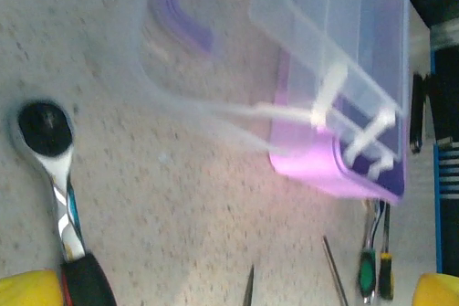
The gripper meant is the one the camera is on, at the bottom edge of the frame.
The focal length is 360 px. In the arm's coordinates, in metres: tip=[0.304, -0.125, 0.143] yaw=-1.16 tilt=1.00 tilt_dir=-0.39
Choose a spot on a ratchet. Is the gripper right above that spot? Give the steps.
Ratchet: at (65, 216)
Spot straight below the gripper: (46, 253)
Error right in the picture ≈ 0.004 m
Error up in the picture ≈ 0.019 m
Picture right, in the arm's axes = (cos(yaw), sin(yaw)) = (cos(-1.16), sin(-1.16)) = (0.399, -0.917)
Picture up, in the arm's axes = (-sin(yaw), cos(yaw)) = (0.917, 0.399)
Move = error right * picture right + error up * picture up = 0.004 * (0.399, -0.917) + 0.019 * (0.917, 0.399) = (0.019, 0.004) m
Goal = tip + move = (0.304, -0.125) + (0.019, 0.004) = (0.323, -0.121) m
Distance to move = sqrt(0.019^2 + 0.004^2) = 0.019 m
Lined up (within 0.02 m)? 0.019 < 0.02, so yes
